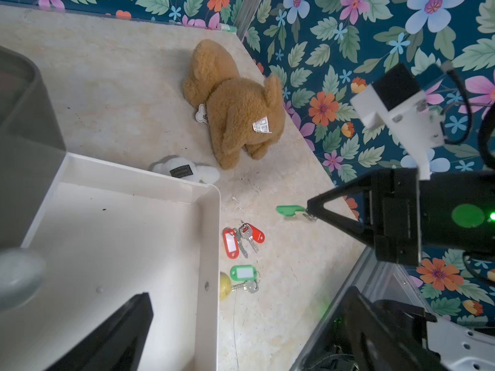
Move the end effector until it points at the brown teddy bear — how far in each direction, sideways and vertical?
2.3 cm left, 5.1 cm up
how far ahead along the gripper direction is the brown teddy bear
~30.7 cm
How far to the side of the end effector does the silvery metal key at (246,231) lie?
1.1 cm left
The silvery metal key at (246,231): still ahead of the fingertips after they advance 50 cm in the direction they face? Write 1 for yes and 0 for no.
0
